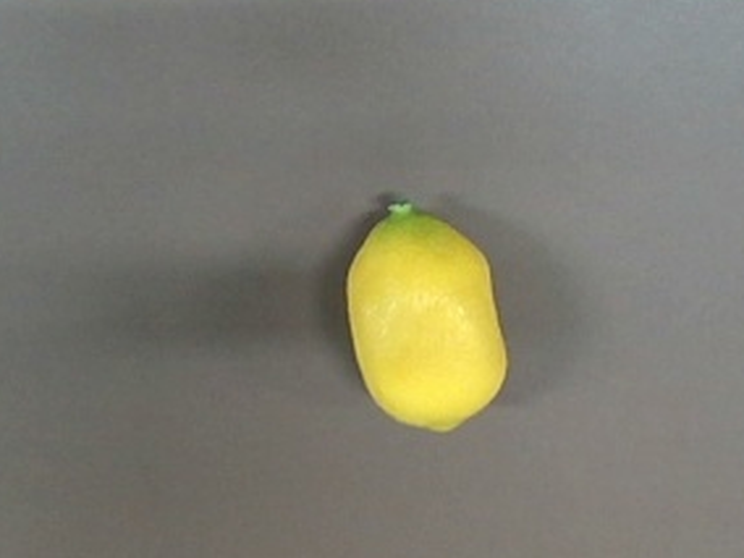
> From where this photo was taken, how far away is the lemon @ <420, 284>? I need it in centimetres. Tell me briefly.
The camera is separated from the lemon @ <420, 284> by 38.1 cm.
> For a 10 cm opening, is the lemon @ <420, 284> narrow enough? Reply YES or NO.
YES.
